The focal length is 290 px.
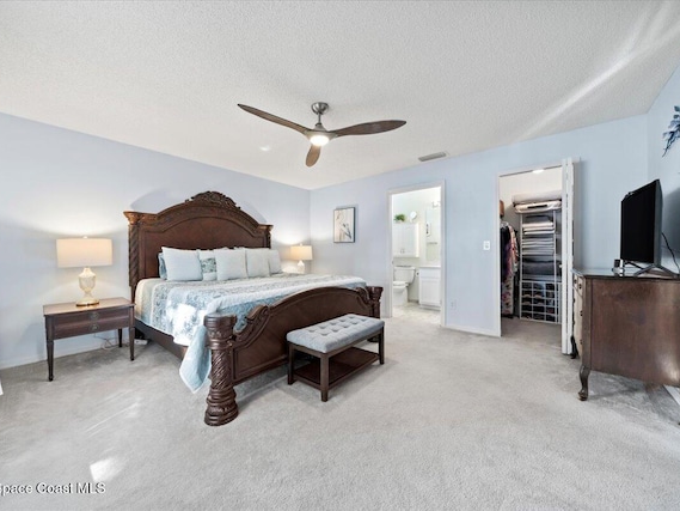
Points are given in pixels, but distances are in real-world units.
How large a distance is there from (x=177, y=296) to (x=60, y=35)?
1.92 meters

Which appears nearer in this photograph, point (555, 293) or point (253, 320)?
point (253, 320)

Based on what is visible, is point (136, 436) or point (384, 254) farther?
point (384, 254)

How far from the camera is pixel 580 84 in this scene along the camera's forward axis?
94.6 inches

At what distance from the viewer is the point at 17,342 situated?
269 centimetres

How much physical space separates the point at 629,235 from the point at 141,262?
497 cm

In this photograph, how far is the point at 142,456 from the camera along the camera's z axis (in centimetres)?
153

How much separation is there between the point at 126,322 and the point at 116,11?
2.59 metres

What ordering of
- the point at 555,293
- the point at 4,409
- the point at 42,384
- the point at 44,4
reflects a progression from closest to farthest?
the point at 44,4 → the point at 4,409 → the point at 42,384 → the point at 555,293

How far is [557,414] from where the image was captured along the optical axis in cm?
202

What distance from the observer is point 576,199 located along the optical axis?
3338mm

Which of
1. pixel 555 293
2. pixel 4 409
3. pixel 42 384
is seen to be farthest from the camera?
pixel 555 293

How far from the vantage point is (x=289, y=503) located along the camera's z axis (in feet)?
4.22

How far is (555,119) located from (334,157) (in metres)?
2.45

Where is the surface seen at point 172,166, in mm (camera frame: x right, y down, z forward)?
(-2288, -1205, 3844)

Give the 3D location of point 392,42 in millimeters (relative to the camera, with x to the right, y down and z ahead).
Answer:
(325, -1342, 1851)

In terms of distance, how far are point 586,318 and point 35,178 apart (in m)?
5.08

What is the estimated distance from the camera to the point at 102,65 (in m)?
1.98

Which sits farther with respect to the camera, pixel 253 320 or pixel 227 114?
pixel 227 114

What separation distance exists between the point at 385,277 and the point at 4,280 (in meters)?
4.62

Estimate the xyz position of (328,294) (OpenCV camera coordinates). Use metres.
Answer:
(-0.13, 0.39, 2.88)

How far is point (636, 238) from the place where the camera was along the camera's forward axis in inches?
95.3

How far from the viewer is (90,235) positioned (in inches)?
124
